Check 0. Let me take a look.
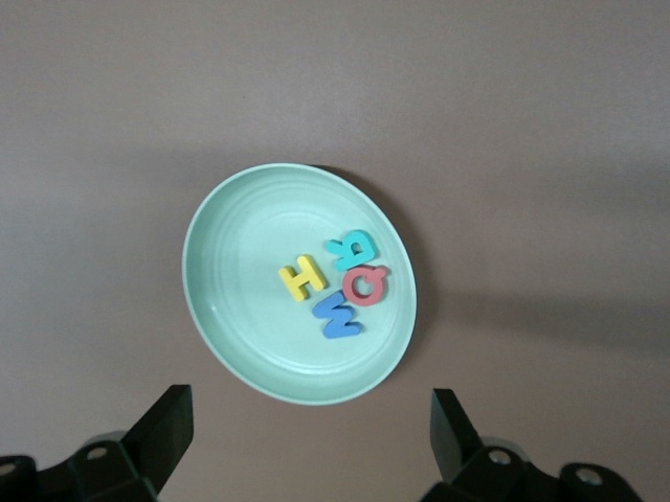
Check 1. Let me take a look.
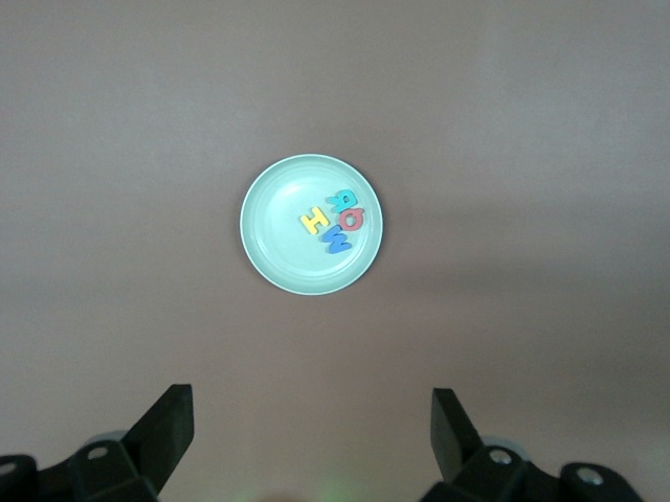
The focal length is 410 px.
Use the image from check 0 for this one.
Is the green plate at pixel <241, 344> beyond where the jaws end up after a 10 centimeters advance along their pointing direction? Yes
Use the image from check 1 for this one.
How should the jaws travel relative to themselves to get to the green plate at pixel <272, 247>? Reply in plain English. The green plate at pixel <272, 247> is 8.6 centimeters left, 3.6 centimeters up and 43.5 centimeters forward.
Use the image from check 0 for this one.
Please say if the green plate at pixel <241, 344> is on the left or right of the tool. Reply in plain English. Left, that's it.
